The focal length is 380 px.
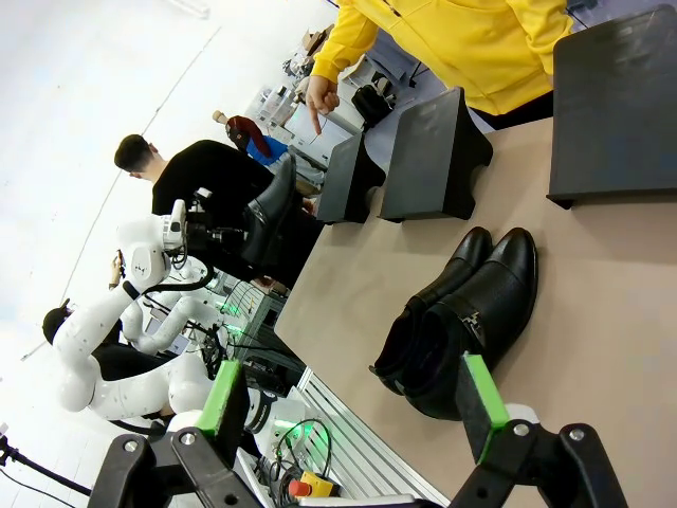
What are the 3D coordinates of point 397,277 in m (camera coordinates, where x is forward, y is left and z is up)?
(0.750, -0.114, -0.031)

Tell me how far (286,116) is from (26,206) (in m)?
3.533

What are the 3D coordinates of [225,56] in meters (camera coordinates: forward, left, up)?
(4.439, 1.516, 2.732)

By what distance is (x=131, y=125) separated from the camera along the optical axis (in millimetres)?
4096

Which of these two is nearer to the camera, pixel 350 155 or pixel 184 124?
pixel 350 155

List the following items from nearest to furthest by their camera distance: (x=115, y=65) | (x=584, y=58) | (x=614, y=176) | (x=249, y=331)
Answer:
1. (x=614, y=176)
2. (x=584, y=58)
3. (x=249, y=331)
4. (x=115, y=65)

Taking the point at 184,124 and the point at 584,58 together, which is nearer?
the point at 584,58

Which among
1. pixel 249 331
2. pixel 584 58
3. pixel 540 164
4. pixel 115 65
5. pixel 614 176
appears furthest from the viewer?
pixel 115 65

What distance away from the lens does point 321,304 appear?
99.5cm

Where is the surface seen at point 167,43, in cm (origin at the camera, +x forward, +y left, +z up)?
(400.8, 220.8, 279.7)

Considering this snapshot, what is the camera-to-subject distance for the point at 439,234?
2.281 ft

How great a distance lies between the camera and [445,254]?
65.0 centimetres

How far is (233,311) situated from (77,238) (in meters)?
3.054

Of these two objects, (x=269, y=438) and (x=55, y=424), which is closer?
(x=269, y=438)

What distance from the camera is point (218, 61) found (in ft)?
14.499

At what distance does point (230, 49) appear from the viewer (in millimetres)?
4435

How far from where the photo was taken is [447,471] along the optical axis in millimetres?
419

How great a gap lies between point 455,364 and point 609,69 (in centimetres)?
41.1

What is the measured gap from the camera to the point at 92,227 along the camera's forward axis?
13.450 feet

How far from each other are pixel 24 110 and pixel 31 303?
2.459m

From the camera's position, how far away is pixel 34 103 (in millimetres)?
3311

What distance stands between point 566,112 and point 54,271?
530.8 centimetres

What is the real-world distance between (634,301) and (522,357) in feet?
0.507
